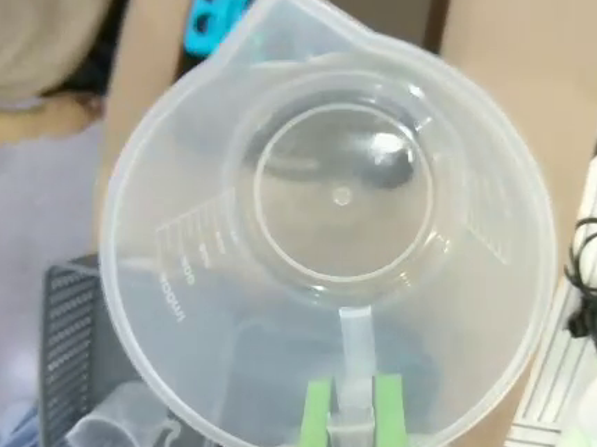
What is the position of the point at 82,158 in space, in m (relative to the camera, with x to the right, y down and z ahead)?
(-0.724, -0.228, 1.589)

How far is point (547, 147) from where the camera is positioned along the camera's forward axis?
54.6 centimetres

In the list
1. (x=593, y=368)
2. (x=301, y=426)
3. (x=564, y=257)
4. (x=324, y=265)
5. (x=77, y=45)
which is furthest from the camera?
(x=593, y=368)

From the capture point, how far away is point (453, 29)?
542 millimetres

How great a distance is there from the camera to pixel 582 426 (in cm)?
69.9

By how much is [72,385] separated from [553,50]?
0.744 metres

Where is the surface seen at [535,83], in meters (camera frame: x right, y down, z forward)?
(0.277, -0.170, 0.538)

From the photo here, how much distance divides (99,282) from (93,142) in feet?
3.555

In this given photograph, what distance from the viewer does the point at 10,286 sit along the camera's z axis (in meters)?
1.701

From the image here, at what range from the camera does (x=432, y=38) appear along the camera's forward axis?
1.729 ft

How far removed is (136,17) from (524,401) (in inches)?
31.68

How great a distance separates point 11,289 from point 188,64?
5.089 ft

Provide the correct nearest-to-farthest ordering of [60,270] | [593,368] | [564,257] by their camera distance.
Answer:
[60,270]
[564,257]
[593,368]

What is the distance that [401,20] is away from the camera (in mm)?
542

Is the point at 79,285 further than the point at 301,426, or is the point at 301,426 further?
the point at 79,285

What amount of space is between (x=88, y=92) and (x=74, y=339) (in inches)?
16.06

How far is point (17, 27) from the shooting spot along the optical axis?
51.6cm

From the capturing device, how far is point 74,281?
0.570 m

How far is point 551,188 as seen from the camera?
553 millimetres

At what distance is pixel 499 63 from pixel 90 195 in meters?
1.414

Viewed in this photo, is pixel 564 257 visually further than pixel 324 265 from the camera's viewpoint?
Yes

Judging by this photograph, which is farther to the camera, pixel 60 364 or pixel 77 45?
pixel 77 45

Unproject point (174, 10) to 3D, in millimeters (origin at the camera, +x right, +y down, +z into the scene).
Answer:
(-153, -265, 575)
